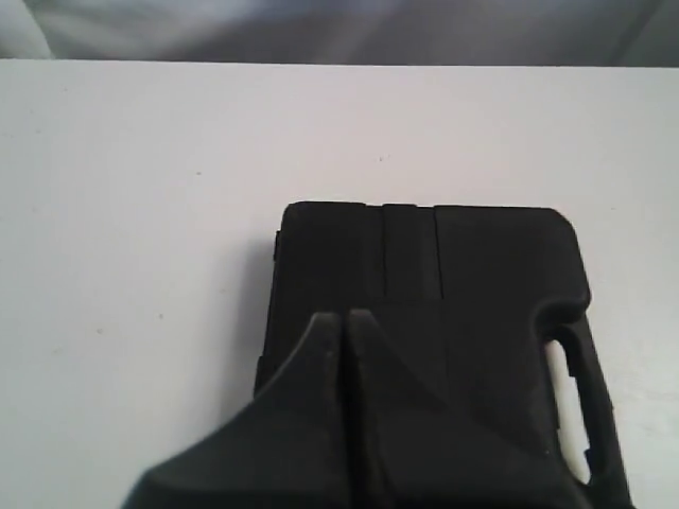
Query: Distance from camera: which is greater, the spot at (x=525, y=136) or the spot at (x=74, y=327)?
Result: The spot at (x=525, y=136).
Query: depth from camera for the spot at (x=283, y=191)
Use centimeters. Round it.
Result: 46 cm.
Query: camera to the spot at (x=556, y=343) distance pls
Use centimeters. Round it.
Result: 39 cm.
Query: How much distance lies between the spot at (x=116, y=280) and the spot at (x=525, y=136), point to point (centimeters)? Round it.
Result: 39 cm.
